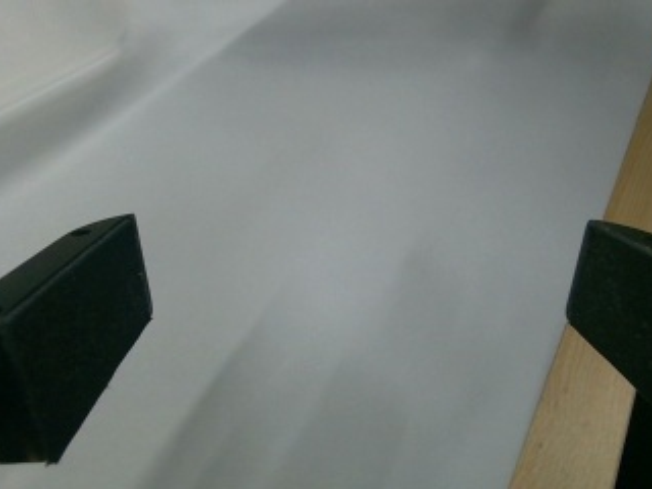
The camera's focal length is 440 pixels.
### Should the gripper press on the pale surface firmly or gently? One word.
Gently

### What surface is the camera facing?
It is facing a plain, pale grey-white surface with soft shadows on it.

### Checking: how far is point column 549, row 445 from my camera right now (millimetres)? Roughly is fine. Leave out the unit.
129

### Distance from camera: which is greater, the bare white mat at column 324, row 184 or point column 243, row 357?
bare white mat at column 324, row 184

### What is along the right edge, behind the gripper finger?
It is a strip of light brown wood.

